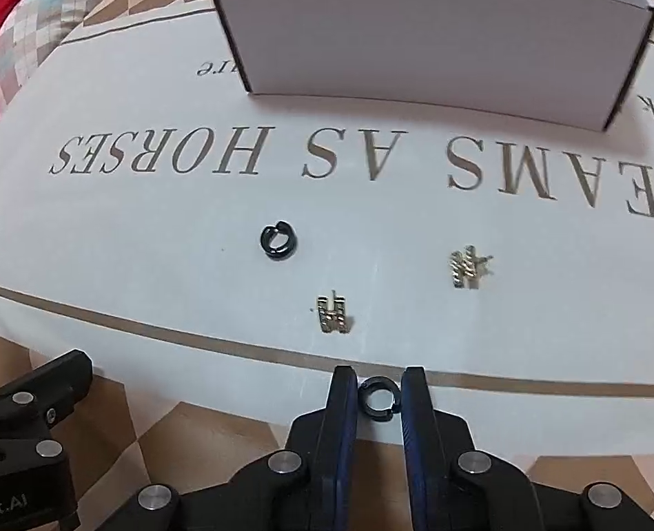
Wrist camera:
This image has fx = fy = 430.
* **farther of the spot at (250, 76) and the spot at (109, 60):** spot at (109, 60)
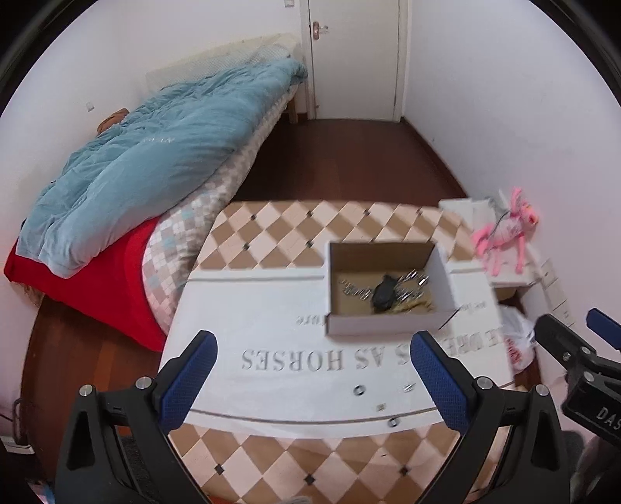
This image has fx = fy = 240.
* **farther of the spot at (290, 289) and the spot at (475, 388):** spot at (290, 289)
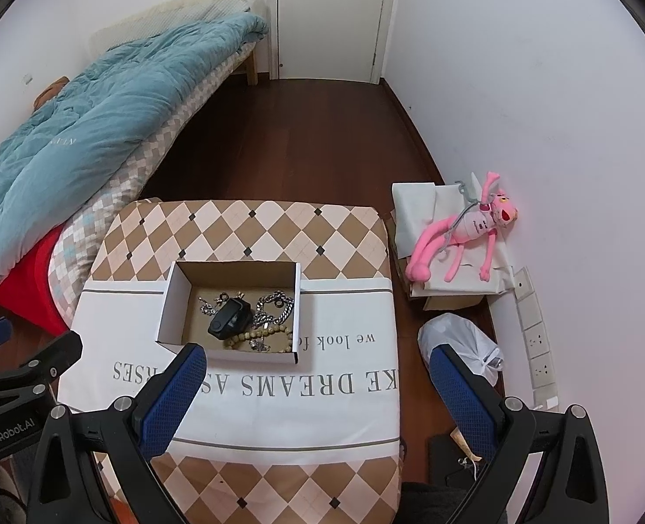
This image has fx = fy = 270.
* **farther of the spot at (355, 154) and the spot at (124, 381):** spot at (355, 154)
